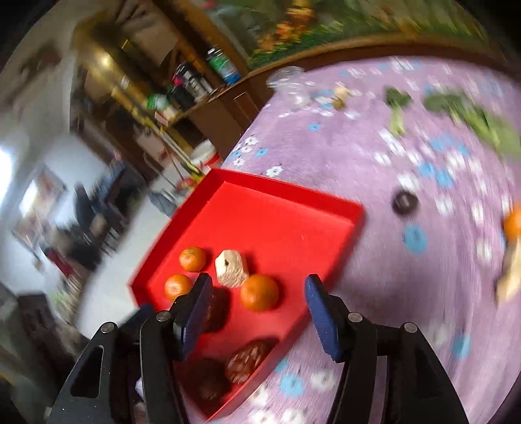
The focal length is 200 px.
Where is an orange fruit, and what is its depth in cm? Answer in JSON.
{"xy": [259, 290], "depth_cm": 16.2}
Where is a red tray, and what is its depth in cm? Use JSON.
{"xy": [290, 231], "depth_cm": 21.1}
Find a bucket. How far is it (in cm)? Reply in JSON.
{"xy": [205, 156], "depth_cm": 175.8}
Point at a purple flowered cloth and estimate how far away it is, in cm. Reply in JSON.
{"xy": [407, 267], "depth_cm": 13.0}
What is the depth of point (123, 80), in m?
1.22
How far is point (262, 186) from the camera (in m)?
0.25
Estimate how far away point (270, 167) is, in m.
0.30
